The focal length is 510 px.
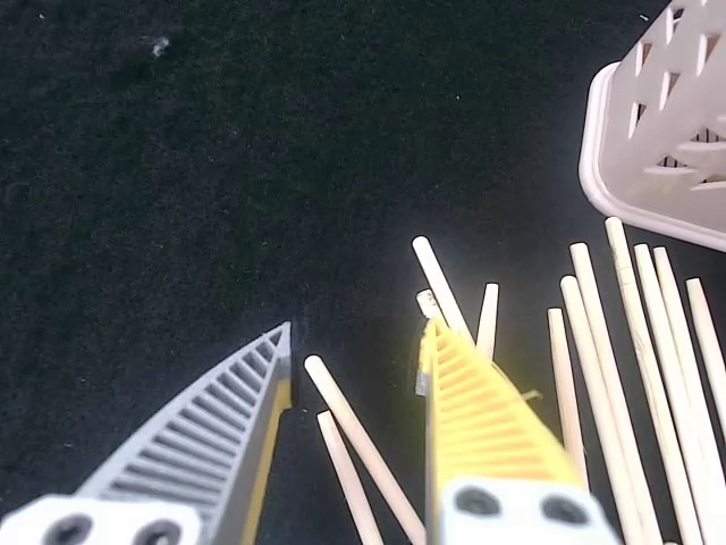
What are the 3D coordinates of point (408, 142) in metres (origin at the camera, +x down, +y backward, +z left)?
(-0.046, -0.191, -0.022)

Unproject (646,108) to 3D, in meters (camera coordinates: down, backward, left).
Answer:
(-0.051, -0.169, -0.096)

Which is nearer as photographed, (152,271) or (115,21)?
(152,271)

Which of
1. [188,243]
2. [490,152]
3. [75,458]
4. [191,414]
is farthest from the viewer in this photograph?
[490,152]

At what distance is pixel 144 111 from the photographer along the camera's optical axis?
18.4cm

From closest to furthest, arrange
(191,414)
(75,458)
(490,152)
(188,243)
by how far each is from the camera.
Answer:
(191,414) → (75,458) → (188,243) → (490,152)

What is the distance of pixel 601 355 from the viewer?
17.2 centimetres

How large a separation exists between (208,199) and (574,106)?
14.5 centimetres

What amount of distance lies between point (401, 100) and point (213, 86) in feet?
0.229

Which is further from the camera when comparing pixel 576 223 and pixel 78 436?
pixel 576 223

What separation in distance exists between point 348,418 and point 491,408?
0.218 ft

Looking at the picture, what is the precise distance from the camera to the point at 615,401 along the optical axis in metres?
0.167

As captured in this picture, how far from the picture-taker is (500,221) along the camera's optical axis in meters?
0.185

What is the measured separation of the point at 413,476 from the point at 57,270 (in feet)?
0.419

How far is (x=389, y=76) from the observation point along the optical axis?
7.85 inches

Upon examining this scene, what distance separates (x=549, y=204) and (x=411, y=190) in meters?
0.051

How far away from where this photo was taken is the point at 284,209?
0.178 m

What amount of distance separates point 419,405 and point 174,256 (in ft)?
0.303

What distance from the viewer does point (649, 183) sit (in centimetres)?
17.5

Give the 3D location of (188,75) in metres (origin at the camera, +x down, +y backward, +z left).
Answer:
(-0.070, -0.190, 0.059)

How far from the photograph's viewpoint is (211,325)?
0.536 feet

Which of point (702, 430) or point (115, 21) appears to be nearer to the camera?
point (702, 430)

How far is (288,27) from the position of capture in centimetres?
20.1
